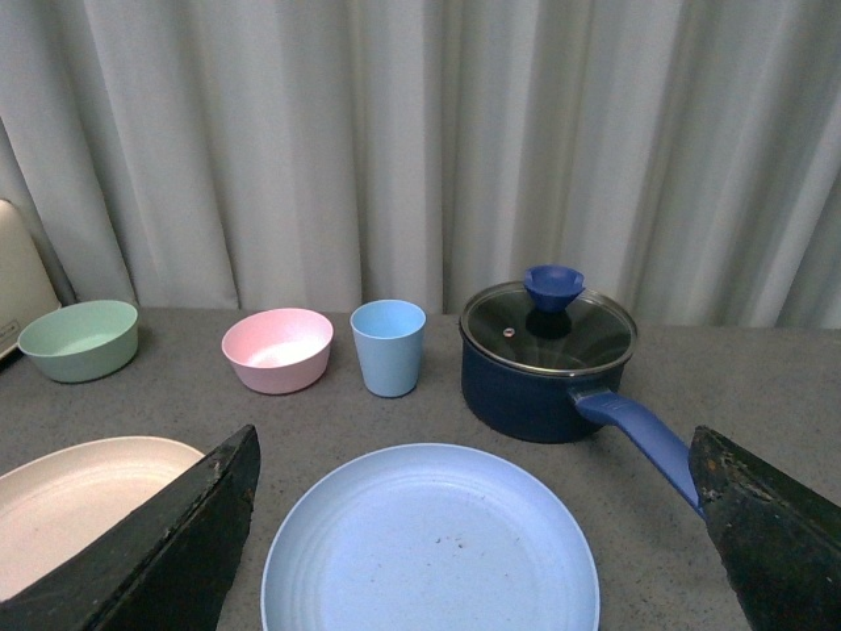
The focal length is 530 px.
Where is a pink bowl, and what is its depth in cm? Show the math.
Location: (277, 350)
Edges: (222, 351), (329, 351)
Apparent size = 329 - 222 = 107 px
True size: about 11.4 cm
Depth = focal length * true size / apparent size = 530 * 11.4 / 107 = 56.5 cm
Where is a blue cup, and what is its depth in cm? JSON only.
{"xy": [390, 345], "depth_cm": 51.5}
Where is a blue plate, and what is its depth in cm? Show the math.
Location: (427, 544)
Edges: (275, 537), (584, 537)
Apparent size = 584 - 275 = 309 px
True size: about 22.3 cm
Depth = focal length * true size / apparent size = 530 * 22.3 / 309 = 38.2 cm
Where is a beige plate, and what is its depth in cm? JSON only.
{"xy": [79, 493], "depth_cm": 43.4}
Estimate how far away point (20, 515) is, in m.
0.412
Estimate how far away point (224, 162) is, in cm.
63.3
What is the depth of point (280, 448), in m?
0.495
